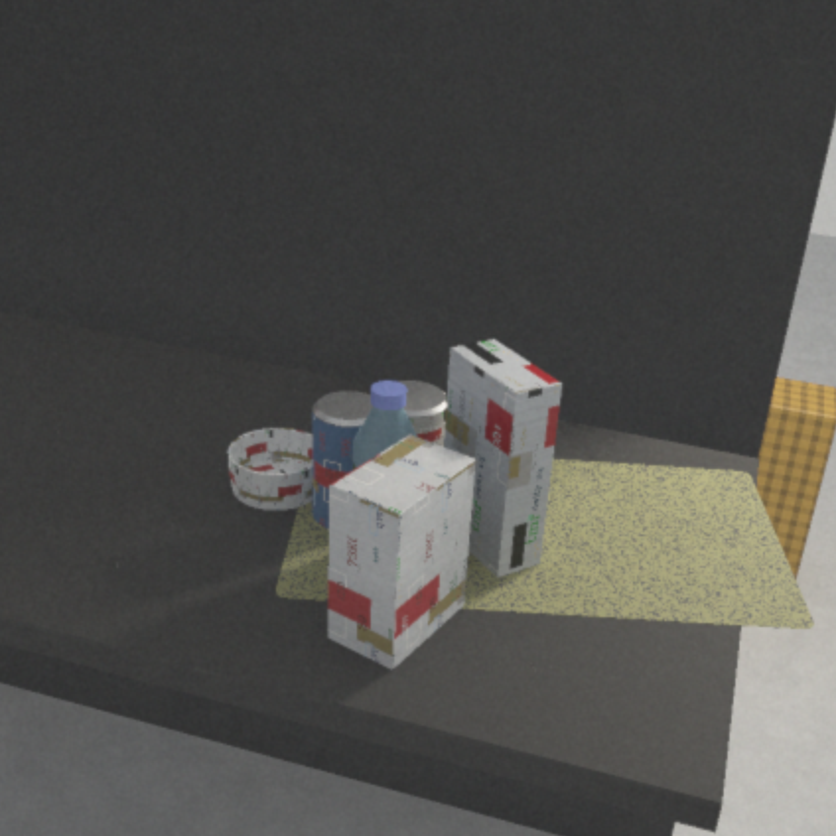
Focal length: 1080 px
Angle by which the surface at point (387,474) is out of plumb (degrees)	90°
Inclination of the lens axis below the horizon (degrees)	28°
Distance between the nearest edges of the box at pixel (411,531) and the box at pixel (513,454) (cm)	5.3 cm
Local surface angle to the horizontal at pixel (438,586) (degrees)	90°
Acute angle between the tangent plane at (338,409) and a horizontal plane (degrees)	2°
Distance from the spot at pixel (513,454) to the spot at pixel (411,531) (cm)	14.6 cm
